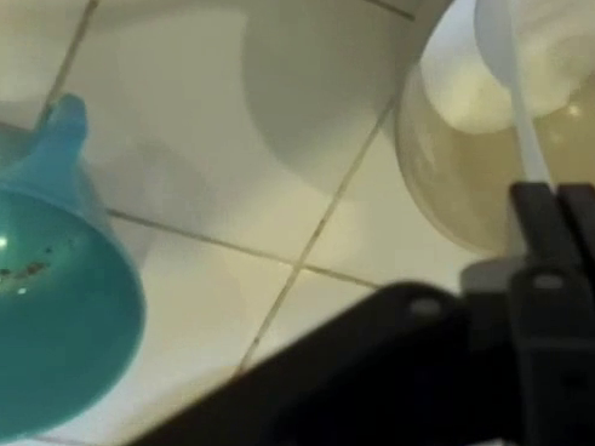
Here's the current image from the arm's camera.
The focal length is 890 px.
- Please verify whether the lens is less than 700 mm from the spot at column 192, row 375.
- yep
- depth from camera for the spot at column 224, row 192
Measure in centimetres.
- about 34.0 cm
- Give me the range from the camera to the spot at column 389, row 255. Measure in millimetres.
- about 373 mm
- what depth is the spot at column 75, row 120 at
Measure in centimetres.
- about 24.5 cm
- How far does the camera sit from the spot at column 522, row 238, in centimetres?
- about 14.9 cm
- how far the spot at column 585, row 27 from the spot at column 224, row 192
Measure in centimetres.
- about 14.7 cm
